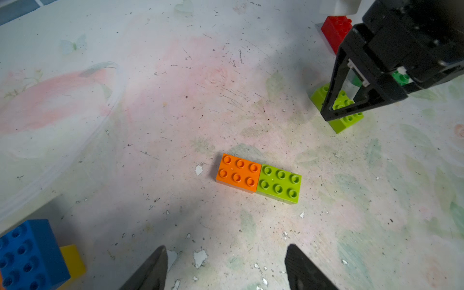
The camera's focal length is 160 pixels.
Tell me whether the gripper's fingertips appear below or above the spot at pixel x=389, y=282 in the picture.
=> In the picture, the gripper's fingertips are above the spot at pixel x=389, y=282.
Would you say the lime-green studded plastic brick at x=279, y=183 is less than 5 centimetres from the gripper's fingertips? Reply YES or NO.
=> NO
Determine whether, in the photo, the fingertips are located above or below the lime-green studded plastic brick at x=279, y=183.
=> The fingertips appear below the lime-green studded plastic brick at x=279, y=183 in the photo.
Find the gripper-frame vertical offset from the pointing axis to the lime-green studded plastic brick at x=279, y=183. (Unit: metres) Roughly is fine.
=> Move 0.02 metres down.
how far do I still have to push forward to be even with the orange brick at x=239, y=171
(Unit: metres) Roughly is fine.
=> It's 0.10 metres.
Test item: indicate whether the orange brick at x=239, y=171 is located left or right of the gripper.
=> It's right for the orange brick at x=239, y=171.
